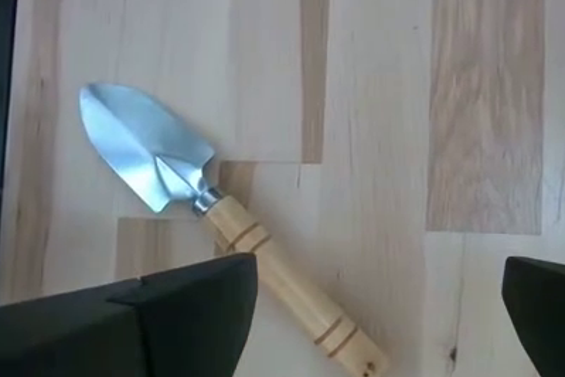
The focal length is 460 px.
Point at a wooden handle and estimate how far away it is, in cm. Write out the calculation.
Pixel: (349, 347)
Edges: (284, 304), (309, 280)
Size in pixels = sqrt((309 - 284)^2 + (304 - 280)^2) = 35 px
Real size ≈ 1.3 cm
Depth = focal length * real size / size in pixels = 460 * 1.3 / 35 = 17.1 cm
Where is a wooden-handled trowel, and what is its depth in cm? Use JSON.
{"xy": [147, 145], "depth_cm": 19.3}
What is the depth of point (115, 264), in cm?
19.9
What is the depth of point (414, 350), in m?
0.19
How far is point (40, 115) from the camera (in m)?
0.20
